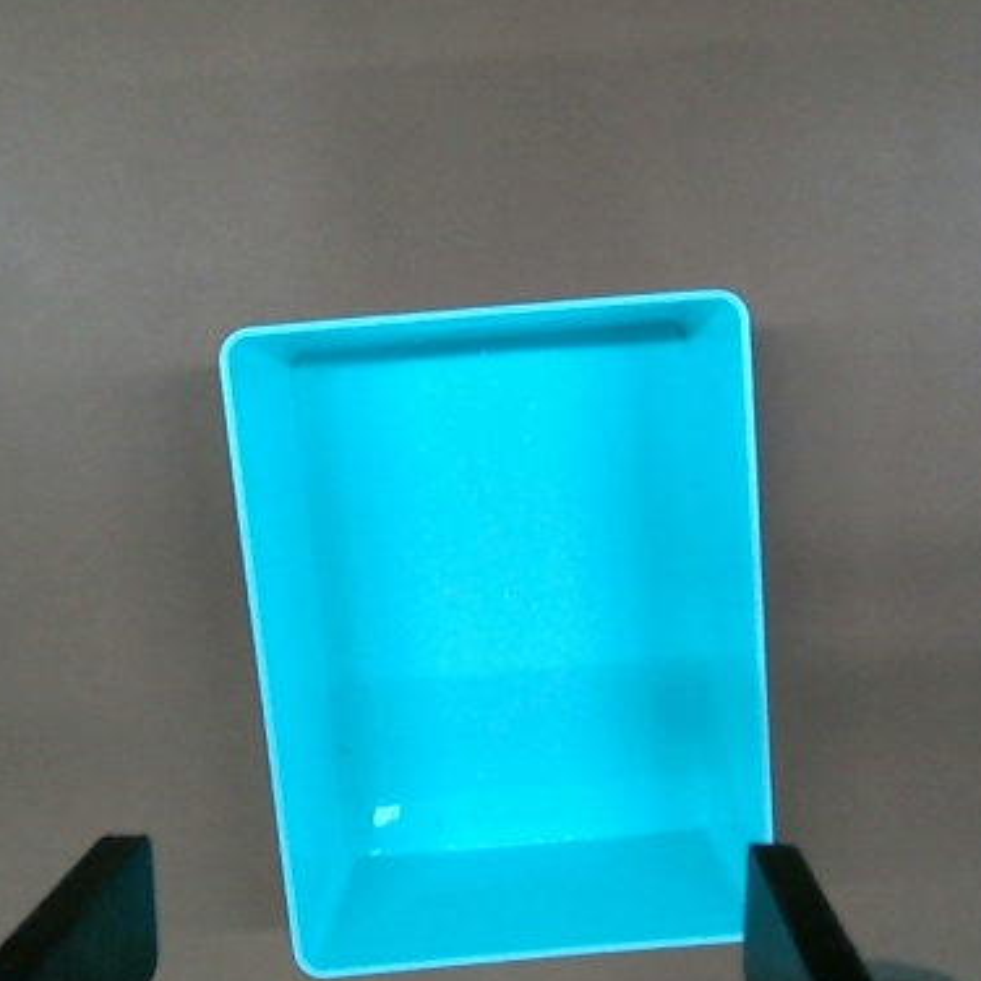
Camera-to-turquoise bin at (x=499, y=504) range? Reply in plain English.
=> 0.566 meters, roughly.
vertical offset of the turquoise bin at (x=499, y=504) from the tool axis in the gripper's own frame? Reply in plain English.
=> It's 0.009 meters up.
